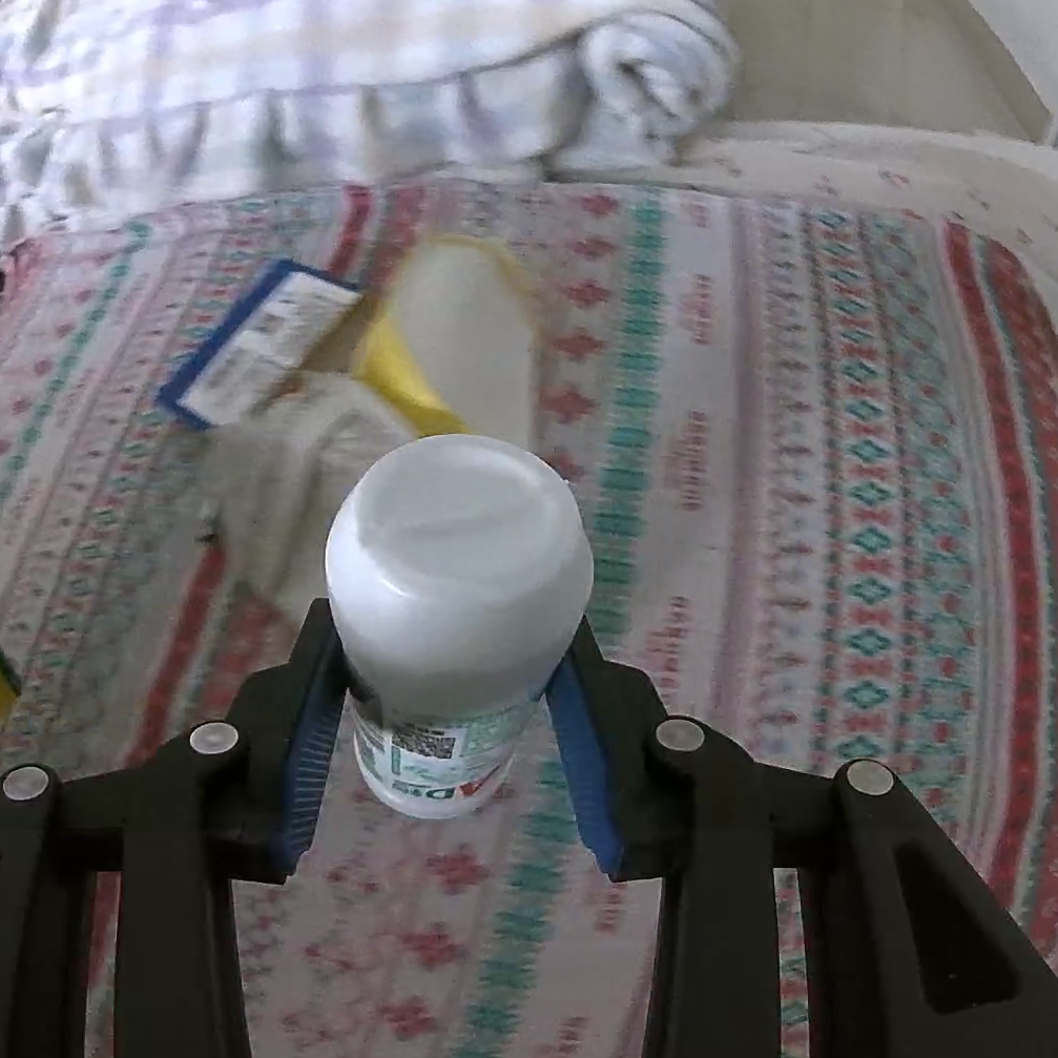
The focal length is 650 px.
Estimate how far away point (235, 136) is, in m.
0.28
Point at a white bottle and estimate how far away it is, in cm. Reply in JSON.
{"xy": [459, 543], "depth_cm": 8.9}
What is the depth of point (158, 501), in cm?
26.5
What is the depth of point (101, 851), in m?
0.06
